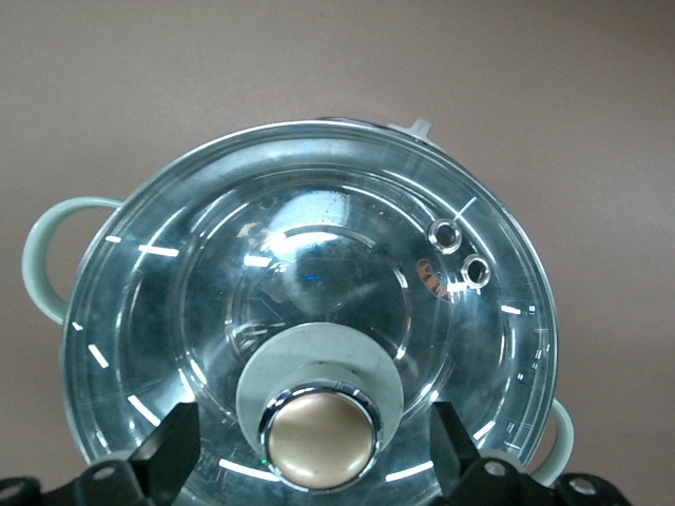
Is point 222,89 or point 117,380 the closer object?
point 117,380

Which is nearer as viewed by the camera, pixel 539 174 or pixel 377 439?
pixel 377 439

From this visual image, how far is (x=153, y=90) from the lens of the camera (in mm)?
304

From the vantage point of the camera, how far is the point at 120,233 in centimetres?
18.8

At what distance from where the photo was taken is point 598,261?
0.35 meters

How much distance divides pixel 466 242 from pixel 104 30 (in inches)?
11.75

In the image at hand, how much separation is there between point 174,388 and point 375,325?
0.12m

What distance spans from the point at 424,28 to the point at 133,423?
0.33 metres

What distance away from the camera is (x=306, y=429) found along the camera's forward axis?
0.14 meters

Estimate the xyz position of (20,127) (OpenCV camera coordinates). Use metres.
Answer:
(-0.238, -0.097, 0.301)

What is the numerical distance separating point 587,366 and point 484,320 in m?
0.22

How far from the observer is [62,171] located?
30.8 centimetres

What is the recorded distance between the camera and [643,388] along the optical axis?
36.9 cm

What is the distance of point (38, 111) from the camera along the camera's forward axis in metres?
0.30

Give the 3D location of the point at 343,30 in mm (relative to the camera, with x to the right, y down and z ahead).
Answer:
(2, -173, 308)

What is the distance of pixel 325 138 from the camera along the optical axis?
18.5cm

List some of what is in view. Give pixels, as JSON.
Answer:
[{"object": "clear glass lid", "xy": [306, 316]}]

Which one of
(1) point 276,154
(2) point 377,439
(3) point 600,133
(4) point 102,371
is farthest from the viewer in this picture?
(3) point 600,133
